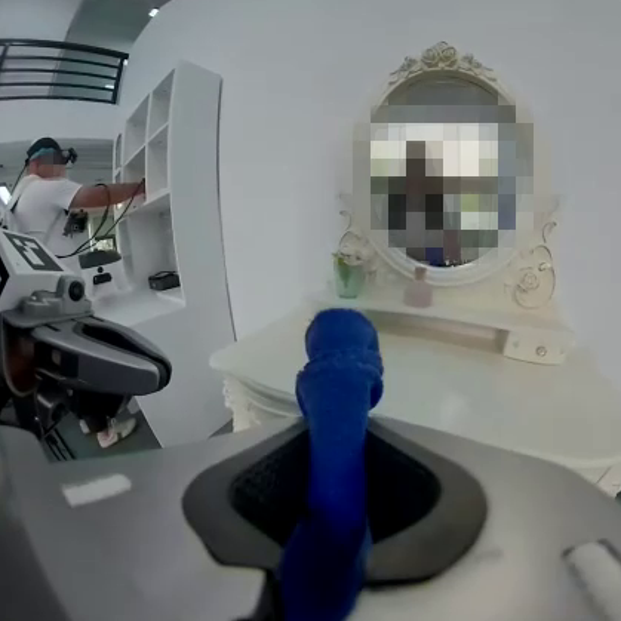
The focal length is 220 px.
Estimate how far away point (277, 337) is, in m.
0.63
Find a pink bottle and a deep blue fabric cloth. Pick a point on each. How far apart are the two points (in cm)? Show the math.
Pink bottle: at (418, 295), depth ~ 58.1 cm
Deep blue fabric cloth: at (340, 384), depth ~ 8.6 cm
Offset across the image ~ 22.4 cm
Depth offset = 58.1 - 8.6 = 49.5 cm
Total distance = sqrt(offset across the image**2 + depth offset**2) = sqrt(22.4**2 + 49.5**2) = 54.3 cm
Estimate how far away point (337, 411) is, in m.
0.08
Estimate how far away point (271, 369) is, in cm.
47.9
